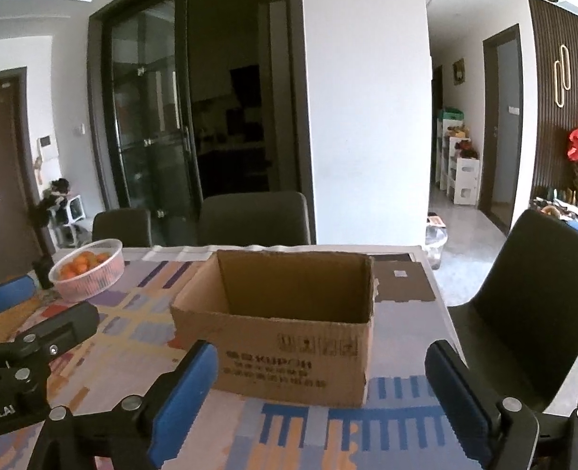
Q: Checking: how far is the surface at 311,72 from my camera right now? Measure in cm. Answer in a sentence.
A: From the viewpoint of this photo, the surface at 311,72 is 127.1 cm away.
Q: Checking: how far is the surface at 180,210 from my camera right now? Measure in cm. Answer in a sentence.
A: From the viewpoint of this photo, the surface at 180,210 is 192.3 cm away.
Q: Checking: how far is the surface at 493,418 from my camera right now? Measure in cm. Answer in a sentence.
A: From the viewpoint of this photo, the surface at 493,418 is 5.6 cm away.
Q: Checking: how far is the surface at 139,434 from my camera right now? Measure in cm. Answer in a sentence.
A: From the viewpoint of this photo, the surface at 139,434 is 6.2 cm away.
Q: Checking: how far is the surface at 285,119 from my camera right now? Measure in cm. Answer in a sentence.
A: From the viewpoint of this photo, the surface at 285,119 is 156.6 cm away.
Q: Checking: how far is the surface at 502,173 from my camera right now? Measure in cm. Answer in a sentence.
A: From the viewpoint of this photo, the surface at 502,173 is 269.4 cm away.
